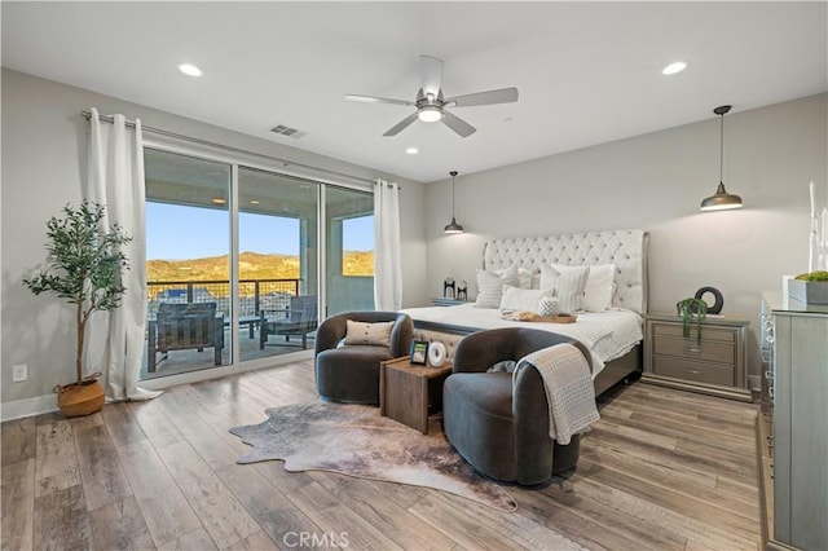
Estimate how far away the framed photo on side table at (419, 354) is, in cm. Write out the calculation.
Opposite edges: (419, 339), (419, 365)
Physical span ≈ 20.8 cm
Apparent span = 365 - 339 = 26 px
Focal length ≈ 360 px
Depth = focal length · physical span / apparent span = 360 · 20.8 / 26 = 288.0 cm
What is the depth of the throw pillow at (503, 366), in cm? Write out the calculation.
Opposite edges: (489, 367), (515, 368)
Physical span ≈ 20.1 cm
Apparent span = √((515 - 489)² + (368 - 367)²) = 26 px
Depth = focal length · physical span / apparent span = 360 · 20.1 / 26 = 278.3 cm
